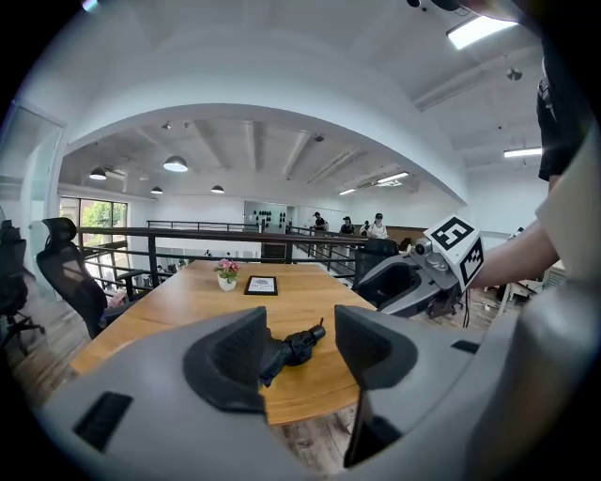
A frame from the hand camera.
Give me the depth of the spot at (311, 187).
Somewhere near 5.82 m.
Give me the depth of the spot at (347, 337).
Somewhere near 0.07 m.
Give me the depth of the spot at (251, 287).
Somewhere near 0.66 m.
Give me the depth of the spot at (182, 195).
Somewhere near 4.56 m.
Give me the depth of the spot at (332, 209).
Somewhere near 5.86 m.
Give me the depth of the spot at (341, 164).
Somewhere near 4.40 m.
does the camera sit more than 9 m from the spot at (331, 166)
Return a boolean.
False
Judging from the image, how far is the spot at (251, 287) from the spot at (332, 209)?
Close to 5.67 m.
